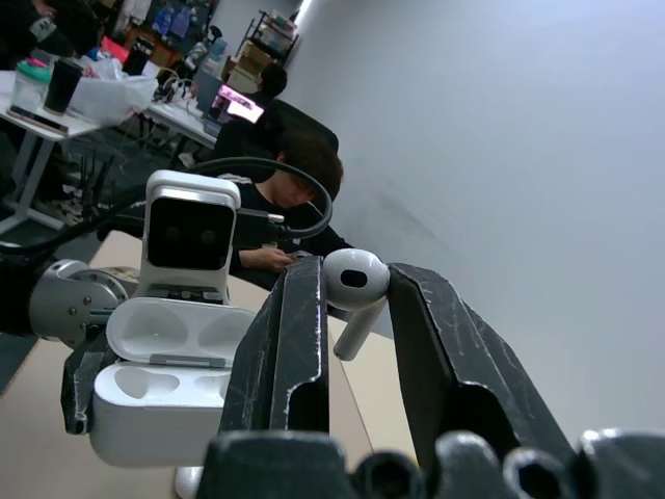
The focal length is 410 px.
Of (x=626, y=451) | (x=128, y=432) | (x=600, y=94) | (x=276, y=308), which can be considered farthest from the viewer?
(x=600, y=94)

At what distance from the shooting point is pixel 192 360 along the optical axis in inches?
5.34

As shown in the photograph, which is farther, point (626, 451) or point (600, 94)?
point (600, 94)

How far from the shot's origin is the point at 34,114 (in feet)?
4.38

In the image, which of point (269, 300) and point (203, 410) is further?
point (203, 410)

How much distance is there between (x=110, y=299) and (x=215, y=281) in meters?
0.10

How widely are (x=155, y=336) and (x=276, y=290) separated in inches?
2.99

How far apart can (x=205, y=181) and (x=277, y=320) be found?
0.15m

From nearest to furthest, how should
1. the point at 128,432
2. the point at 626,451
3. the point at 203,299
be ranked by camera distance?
the point at 626,451, the point at 128,432, the point at 203,299

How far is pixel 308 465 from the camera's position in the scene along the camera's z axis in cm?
4.5

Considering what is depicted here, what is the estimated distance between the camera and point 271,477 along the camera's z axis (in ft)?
0.14

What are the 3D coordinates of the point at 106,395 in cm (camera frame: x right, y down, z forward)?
(-6.5, 4.4, 11.9)

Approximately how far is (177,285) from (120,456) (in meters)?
0.10

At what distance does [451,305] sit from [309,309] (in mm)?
26

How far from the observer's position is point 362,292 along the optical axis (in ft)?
0.32

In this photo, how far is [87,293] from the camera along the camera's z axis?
269 millimetres

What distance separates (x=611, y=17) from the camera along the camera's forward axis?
897mm

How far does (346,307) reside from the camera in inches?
3.93

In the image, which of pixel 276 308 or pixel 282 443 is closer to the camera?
pixel 282 443

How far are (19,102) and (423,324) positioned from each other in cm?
169.1

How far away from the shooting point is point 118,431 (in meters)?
0.12

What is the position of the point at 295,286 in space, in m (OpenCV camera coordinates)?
(-0.006, 0.007, 0.078)

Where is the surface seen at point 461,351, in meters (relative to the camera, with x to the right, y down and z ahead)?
(0.021, 0.016, 0.063)
